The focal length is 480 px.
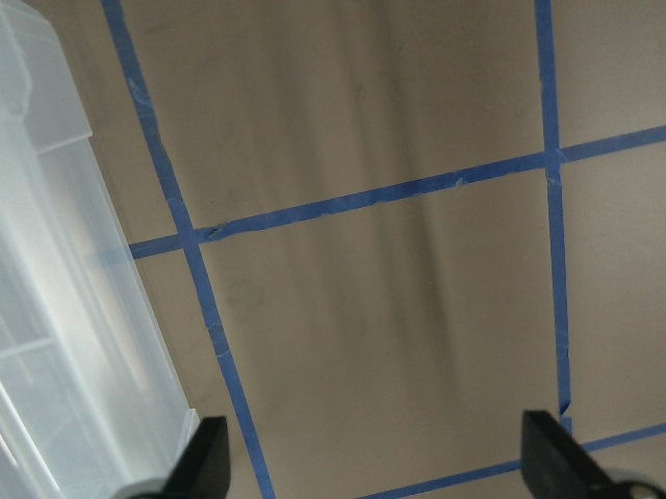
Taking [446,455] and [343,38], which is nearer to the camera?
[343,38]

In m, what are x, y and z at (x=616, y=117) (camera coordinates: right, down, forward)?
(0.179, -0.085, 0.305)

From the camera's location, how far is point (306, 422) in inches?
13.85

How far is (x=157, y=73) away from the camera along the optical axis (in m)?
0.271

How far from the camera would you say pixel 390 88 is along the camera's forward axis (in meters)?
0.286

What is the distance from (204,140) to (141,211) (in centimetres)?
5.8

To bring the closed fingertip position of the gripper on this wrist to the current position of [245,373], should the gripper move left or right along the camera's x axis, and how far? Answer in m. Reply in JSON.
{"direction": "left", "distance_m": 0.074}

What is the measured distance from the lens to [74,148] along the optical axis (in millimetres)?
276

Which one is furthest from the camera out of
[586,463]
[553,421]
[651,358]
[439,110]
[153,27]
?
[651,358]

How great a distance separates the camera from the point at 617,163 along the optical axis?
31.4 cm

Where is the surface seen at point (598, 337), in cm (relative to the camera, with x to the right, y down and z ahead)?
(19.4, 6.3, 35.4)

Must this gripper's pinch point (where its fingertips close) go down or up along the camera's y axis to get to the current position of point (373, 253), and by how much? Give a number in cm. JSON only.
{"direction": "up", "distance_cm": 5.6}

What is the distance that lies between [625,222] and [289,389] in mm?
258

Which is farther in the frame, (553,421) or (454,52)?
(454,52)

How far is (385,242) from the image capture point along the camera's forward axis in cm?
31.5

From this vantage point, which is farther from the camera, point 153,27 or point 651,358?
point 651,358

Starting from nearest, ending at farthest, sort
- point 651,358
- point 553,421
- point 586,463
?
point 586,463
point 553,421
point 651,358

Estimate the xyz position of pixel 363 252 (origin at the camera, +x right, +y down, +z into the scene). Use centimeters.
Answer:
(1.9, 0.1, 31.6)

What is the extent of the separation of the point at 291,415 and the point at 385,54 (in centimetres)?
25.0

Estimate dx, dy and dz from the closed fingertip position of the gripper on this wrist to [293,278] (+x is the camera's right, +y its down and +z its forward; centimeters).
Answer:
(-3.9, -4.0, 15.6)

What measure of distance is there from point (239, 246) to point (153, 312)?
71 millimetres

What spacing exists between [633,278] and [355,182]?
212 millimetres

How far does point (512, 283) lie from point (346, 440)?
0.167 meters

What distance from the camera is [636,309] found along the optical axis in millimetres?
350

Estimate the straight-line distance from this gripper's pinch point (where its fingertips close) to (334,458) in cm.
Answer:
22.7

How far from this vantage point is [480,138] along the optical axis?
0.300 metres

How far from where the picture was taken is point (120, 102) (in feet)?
0.897
